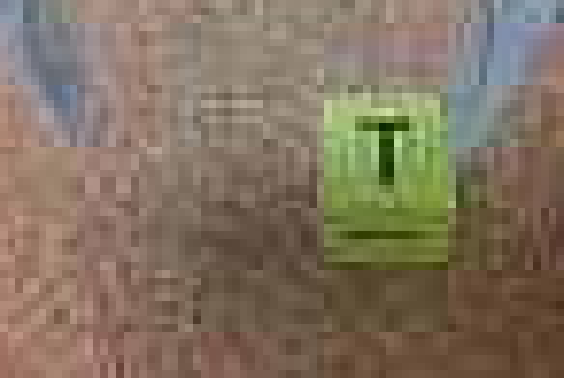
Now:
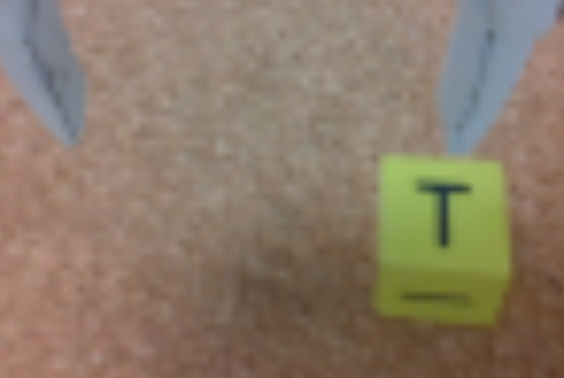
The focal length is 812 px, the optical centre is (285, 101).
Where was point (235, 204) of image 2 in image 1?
[178, 158]
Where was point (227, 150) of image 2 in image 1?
[168, 104]
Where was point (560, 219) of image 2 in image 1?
[509, 153]
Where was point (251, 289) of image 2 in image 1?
[196, 242]
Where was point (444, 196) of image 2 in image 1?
[386, 134]
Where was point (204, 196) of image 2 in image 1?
[145, 152]
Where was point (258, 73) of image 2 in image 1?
[198, 24]
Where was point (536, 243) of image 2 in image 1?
[486, 177]
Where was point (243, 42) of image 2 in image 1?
out of view
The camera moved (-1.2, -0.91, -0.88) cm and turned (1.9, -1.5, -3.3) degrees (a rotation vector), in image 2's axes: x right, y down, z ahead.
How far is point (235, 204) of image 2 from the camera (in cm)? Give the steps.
Same point in image 1: (178, 158)
Lens distortion: small
Corrected for the turn = (178, 158) rotated by (-1.9, 1.5, 3.3) degrees = (195, 179)
Disparity in x = 195 - 235 = -40 px
Pixels from centre = 195 - 285 = -90 px
Depth = (focal length * move right - pixels from centre * move ahead) / disparity = (812 * (-1.2) - (-90) * (-0.88)) / (-40) = (-974.4 - 79.2) / (-40) = -1053.6 / (-40) = 26.3 cm
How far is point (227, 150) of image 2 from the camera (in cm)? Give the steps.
Same point in image 1: (168, 104)
Lens distortion: small
Corrected for the turn = (168, 104) rotated by (-1.9, 1.5, 3.3) degrees = (189, 125)
Disparity in x = 189 - 227 = -38 px
Pixels from centre = 189 - 285 = -96 px
Depth = (focal length * move right - pixels from centre * move ahead) / disparity = (812 * (-1.2) - (-96) * (-0.88)) / (-38) = (-974.4 - 84.48) / (-38) = -1058.88 / (-38) = 27.9 cm
